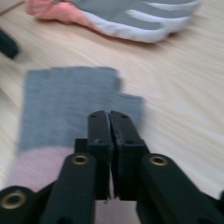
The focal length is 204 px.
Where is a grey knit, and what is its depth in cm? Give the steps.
Position in the image: (66, 107)
Opposite edges: (23, 110), (142, 99)
Apparent span = √((142 - 23)² + (110 - 99)²) = 120 px
Physical span ≈ 11.5 cm
Distance = focal length × physical span / apparent span = 204 × 11.5 / 120 = 19.6 cm
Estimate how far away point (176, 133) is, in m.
0.174
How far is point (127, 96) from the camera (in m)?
0.191
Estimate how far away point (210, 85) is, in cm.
19.8
